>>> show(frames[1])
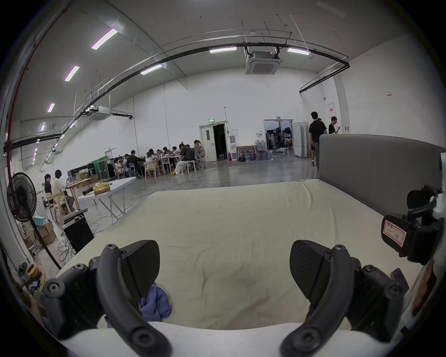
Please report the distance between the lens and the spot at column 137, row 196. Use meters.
Approximately 2.93m.
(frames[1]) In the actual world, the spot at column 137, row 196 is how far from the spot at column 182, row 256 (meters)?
3.16m
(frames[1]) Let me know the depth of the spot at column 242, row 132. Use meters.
About 6.67m.
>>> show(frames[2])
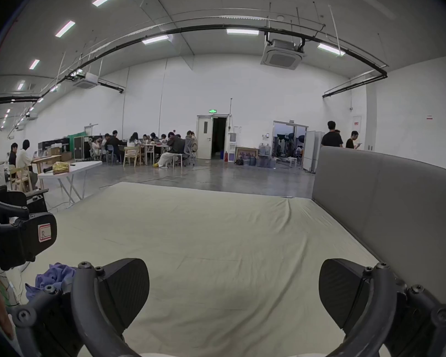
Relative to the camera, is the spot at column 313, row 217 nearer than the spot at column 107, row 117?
yes
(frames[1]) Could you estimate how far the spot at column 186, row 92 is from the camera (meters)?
It's roughly 6.24m from the lens.
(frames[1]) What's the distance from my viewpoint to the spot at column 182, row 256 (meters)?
Approximately 0.52m.
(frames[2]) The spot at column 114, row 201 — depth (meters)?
Close to 1.03m.
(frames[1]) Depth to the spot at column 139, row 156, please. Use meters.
Around 7.38m.
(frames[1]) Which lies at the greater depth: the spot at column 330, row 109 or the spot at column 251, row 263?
Farther: the spot at column 330, row 109
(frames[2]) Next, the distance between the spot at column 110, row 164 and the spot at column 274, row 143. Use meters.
~7.24m
